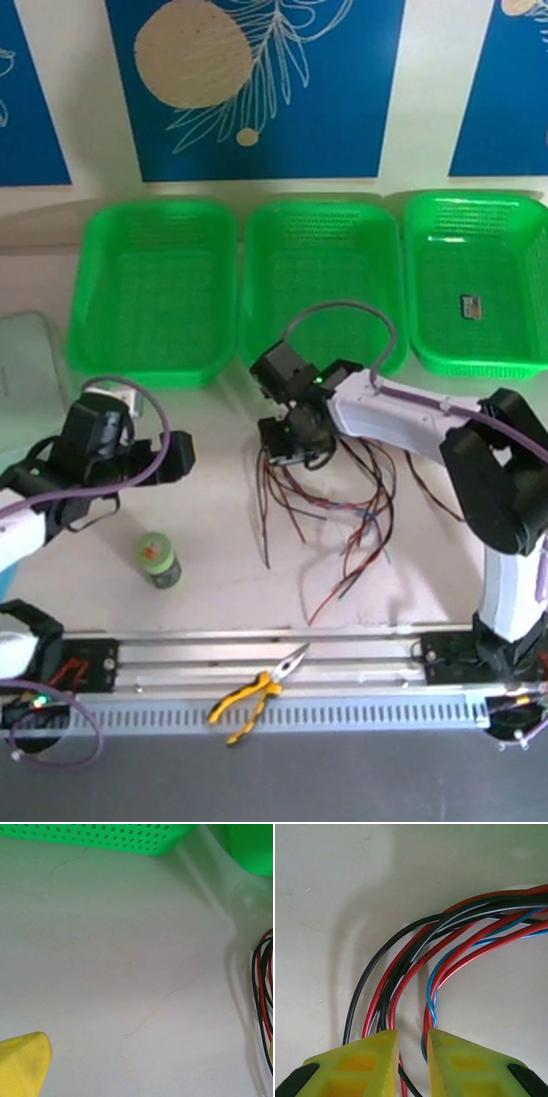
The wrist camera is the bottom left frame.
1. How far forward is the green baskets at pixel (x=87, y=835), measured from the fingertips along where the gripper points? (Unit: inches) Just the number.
5.6
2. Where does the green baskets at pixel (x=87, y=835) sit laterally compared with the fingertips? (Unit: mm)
left: 60
